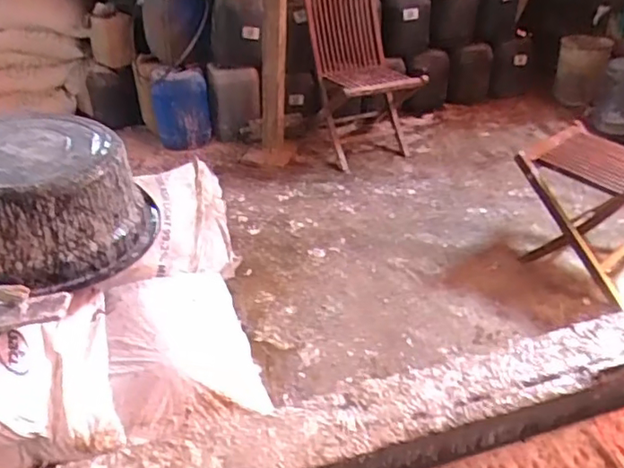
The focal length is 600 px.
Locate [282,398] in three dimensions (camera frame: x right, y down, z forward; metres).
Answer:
(-0.089, 0.503, 1.828)

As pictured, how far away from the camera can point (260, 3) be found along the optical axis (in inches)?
104.80

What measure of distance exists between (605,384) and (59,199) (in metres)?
1.370

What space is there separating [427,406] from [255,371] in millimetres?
668

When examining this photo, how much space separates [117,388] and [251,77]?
176.7 cm

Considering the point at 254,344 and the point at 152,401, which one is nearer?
the point at 152,401

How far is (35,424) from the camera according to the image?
4.065ft

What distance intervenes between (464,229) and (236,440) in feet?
4.970

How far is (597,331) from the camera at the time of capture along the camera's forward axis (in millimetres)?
1537

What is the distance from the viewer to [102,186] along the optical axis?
1498mm

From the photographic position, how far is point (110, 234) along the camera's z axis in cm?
155.1

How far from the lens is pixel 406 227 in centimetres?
255.8

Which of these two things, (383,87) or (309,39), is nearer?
(383,87)

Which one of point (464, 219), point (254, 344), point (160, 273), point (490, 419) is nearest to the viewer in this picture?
point (490, 419)

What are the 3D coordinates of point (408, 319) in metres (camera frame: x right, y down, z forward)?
(0.333, 0.296, 2.086)

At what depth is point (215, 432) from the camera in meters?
1.337

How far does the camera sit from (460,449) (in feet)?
4.864

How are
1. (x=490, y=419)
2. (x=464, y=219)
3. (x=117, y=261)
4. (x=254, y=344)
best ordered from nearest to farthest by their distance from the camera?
(x=490, y=419) < (x=117, y=261) < (x=254, y=344) < (x=464, y=219)

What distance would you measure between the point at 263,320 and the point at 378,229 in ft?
2.303

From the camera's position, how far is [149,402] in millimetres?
1366

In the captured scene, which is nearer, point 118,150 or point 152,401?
point 152,401

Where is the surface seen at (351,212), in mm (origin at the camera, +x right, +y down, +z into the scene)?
(175, -93, 2648)

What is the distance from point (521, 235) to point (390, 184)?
63.1 centimetres
